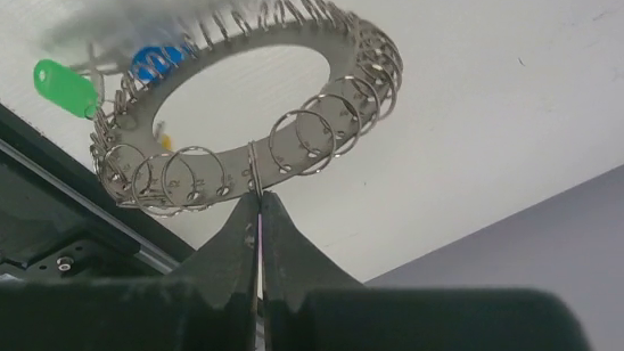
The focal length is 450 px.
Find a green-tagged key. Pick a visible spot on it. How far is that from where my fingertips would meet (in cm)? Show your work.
Where the fingertips would meet: at (259, 196), depth ≈ 14.9 cm
Green-tagged key: at (58, 83), depth ≈ 25.2 cm
Ahead = object depth - fingertip depth = 25.2 - 14.9 = 10.3 cm
Right of the fingertips ≈ -11.5 cm
Down from the fingertips ≈ -5.2 cm
Distance = sqrt(ahead^2 + right^2 + down^2) = sqrt(10.3^2 + (-11.5)^2 + (-5.2)^2) = 16.3 cm
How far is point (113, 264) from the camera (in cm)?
42.8
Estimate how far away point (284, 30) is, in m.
0.288
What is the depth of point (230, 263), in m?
0.084
